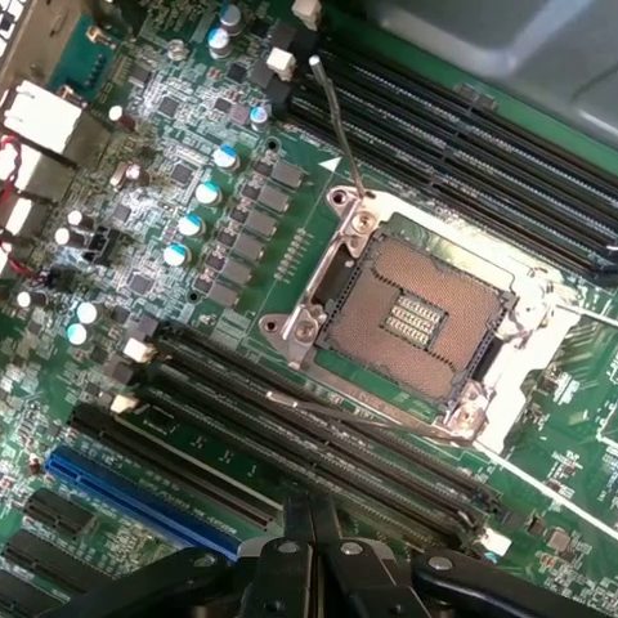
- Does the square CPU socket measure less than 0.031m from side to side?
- No.
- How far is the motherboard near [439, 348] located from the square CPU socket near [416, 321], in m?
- About 0.014m.
